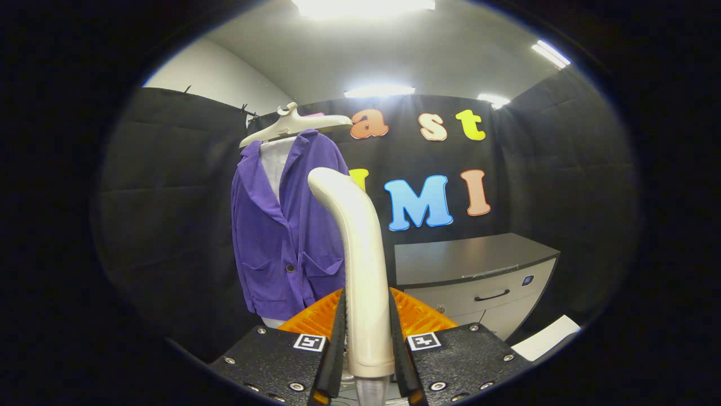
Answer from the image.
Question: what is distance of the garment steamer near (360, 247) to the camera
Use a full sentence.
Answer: The image puts the garment steamer near (360, 247) at a depth of 11.9 cm.

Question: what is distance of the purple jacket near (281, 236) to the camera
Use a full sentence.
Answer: The image puts the purple jacket near (281, 236) at a depth of 39.6 cm.

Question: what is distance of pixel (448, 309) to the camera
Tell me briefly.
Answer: The image puts pixel (448, 309) at a depth of 36.3 cm.

